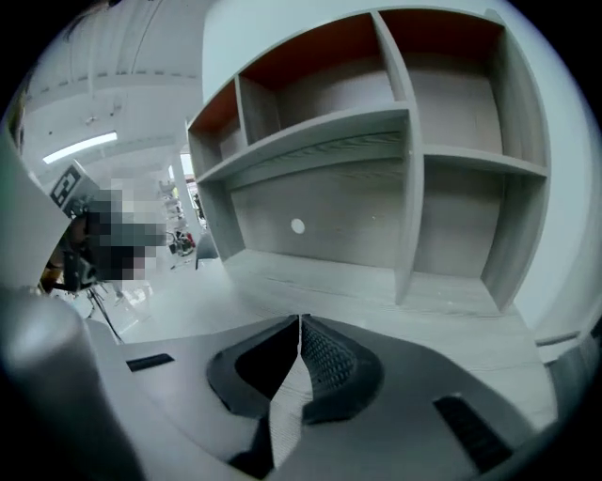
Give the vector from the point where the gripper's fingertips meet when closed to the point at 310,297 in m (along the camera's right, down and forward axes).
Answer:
(0.032, 0.069, 0.209)

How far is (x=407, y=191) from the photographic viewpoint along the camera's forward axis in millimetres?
219

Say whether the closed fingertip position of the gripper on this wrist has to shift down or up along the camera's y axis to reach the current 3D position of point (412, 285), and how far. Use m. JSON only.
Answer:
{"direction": "down", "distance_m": 0.043}

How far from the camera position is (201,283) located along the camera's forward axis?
1.417ft

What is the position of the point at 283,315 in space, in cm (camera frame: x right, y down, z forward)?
(-3.4, 14.8, 27.8)

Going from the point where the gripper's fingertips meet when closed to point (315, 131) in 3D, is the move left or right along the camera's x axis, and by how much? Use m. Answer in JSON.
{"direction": "right", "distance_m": 0.035}

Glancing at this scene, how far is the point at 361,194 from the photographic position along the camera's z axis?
12.64 inches

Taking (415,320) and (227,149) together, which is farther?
(227,149)

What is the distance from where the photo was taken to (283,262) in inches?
19.21

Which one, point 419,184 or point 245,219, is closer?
point 419,184

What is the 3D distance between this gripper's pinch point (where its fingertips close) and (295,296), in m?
0.231

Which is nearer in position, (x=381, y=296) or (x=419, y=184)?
(x=419, y=184)

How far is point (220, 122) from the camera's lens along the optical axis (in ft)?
1.260

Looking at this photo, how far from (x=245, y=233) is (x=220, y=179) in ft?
0.832

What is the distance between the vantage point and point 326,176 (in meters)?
0.343

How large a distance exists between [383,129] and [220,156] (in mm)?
586

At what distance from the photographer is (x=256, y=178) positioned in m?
0.444

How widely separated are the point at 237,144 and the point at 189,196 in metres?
3.721

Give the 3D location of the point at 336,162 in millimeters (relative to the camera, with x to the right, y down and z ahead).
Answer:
(87, -196, 305)

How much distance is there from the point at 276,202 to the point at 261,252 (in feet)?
0.779

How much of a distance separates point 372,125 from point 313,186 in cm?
21.0

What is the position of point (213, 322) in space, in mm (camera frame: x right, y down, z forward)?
(-198, 180, 273)

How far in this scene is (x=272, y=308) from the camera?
0.982 ft

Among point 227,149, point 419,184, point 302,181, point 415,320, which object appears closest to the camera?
point 419,184

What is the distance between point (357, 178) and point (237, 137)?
45.4 cm

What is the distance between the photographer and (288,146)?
0.922ft

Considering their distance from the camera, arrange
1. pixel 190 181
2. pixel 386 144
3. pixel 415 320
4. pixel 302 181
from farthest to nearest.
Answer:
pixel 190 181 > pixel 302 181 > pixel 386 144 > pixel 415 320
